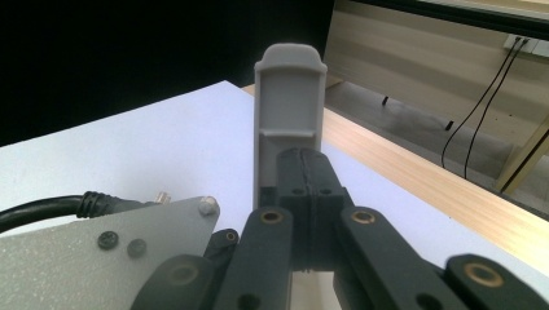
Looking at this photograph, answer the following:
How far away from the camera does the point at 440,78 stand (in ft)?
3.94

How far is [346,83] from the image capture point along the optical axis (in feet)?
6.92

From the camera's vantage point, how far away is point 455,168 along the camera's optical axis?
1.37 metres

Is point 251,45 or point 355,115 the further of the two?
point 355,115

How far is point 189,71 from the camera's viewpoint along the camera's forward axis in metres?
0.77

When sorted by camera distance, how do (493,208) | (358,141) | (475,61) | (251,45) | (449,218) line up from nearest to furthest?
(449,218), (493,208), (358,141), (251,45), (475,61)

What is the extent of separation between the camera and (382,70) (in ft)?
4.50

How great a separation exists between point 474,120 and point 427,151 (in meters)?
0.34

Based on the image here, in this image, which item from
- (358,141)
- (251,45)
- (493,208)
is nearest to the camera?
(493,208)

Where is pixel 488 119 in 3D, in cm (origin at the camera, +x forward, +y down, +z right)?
(115.0, -14.5, 88.4)

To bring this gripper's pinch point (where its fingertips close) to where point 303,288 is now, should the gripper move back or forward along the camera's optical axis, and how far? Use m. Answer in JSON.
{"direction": "forward", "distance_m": 0.103}

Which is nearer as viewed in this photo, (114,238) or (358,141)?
(114,238)

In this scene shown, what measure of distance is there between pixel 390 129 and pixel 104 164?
63.30 inches

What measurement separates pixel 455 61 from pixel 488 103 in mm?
216

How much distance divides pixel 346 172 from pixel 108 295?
284mm

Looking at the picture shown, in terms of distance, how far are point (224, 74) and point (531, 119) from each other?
114.6cm

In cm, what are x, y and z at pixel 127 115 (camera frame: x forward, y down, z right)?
(40.3, -5.6, -21.0)

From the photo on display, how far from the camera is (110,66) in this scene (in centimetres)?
61.9

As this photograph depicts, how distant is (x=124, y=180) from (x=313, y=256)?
0.913 ft

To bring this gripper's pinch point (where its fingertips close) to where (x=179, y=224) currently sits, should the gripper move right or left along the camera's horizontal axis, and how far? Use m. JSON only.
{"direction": "left", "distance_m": 0.032}

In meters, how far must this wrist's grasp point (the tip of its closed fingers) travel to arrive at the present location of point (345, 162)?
0.24

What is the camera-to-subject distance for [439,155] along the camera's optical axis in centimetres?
146.6

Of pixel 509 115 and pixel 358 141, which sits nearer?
pixel 358 141

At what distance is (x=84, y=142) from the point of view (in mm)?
350

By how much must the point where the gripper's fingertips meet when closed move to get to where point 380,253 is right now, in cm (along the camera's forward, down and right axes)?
(-5.6, 1.3, 1.2)

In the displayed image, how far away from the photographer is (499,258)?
0.24 metres

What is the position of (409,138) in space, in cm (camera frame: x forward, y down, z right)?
(158.8, -9.0, 76.9)
